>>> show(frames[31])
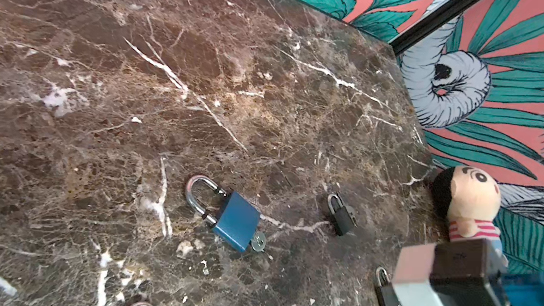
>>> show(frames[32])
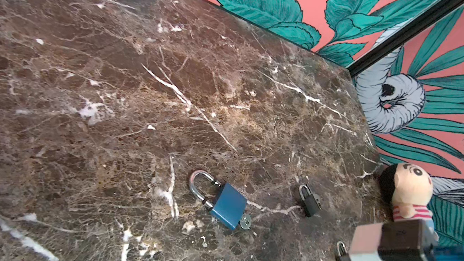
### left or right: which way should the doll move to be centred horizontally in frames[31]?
Left

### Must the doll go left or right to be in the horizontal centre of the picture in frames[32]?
Left

